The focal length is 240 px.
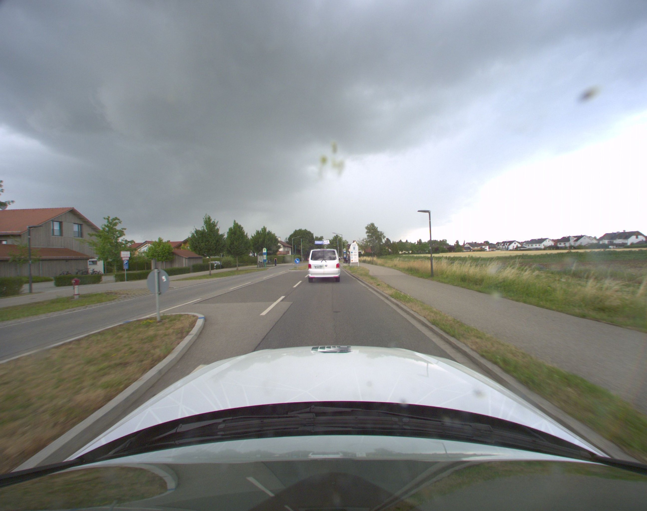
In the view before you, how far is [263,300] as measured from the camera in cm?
845

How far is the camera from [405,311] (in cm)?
629

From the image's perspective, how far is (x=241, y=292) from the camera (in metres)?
10.7

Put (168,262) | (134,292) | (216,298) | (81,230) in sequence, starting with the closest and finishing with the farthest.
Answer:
(216,298) → (134,292) → (168,262) → (81,230)

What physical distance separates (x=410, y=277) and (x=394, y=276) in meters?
1.13

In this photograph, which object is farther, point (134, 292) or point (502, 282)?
point (134, 292)

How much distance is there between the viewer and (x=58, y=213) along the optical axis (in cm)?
3402

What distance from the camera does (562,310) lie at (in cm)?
611

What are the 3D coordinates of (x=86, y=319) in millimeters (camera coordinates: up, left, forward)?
(-1772, 6669, 6696)

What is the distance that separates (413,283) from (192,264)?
3107 centimetres

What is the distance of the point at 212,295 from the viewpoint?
32.6ft

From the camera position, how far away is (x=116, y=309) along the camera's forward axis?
25.9ft

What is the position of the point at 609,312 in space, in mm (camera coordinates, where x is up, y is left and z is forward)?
(-1331, -6528, 5622)

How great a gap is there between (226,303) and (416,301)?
20.0 feet

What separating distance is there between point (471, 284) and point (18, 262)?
43.8 metres

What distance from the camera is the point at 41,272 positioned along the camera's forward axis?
2894 cm

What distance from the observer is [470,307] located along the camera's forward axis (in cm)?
679

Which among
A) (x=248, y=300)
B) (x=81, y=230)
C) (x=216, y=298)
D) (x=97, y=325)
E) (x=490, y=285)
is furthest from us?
(x=81, y=230)

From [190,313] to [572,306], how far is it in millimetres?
9846

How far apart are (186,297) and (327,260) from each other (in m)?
6.92

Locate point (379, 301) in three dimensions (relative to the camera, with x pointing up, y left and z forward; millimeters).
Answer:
(-1535, -1707, 7990)

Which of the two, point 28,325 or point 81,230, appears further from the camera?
point 81,230

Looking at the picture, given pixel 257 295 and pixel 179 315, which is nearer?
pixel 179 315
